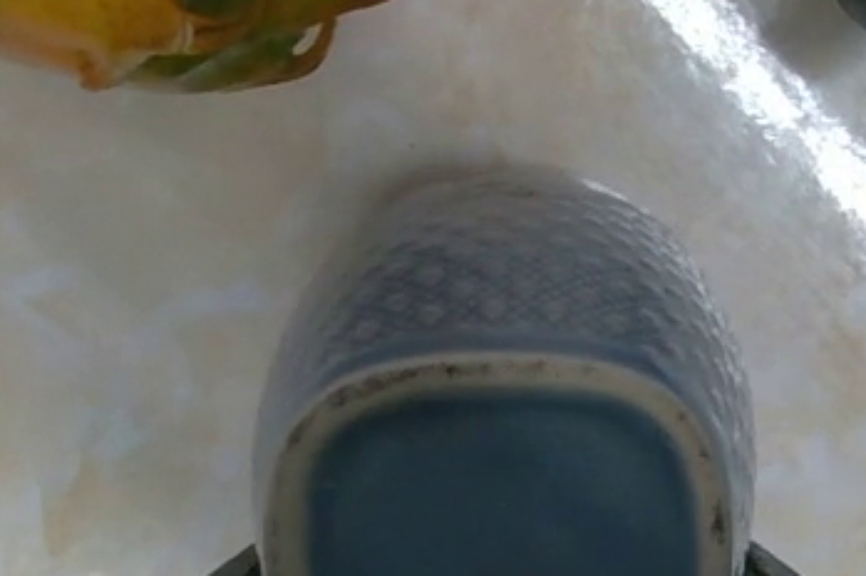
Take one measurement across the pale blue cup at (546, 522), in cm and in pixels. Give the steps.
Real span ≈ 4.6 cm
Edge pixels: (257, 456), (741, 567)
Span in pixels = √((741 - 257)² + (567 - 456)²) = 497 px
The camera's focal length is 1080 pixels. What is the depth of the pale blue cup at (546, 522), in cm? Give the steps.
Distance = focal length × real span / span in pixels = 1080 × 4.6 / 497 = 10.0 cm
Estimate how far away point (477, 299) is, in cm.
10.4
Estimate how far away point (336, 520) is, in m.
0.095
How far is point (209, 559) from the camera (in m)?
0.190
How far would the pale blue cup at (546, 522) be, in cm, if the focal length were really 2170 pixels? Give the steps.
Distance = focal length × real span / span in pixels = 2170 × 4.6 / 497 = 20.1 cm
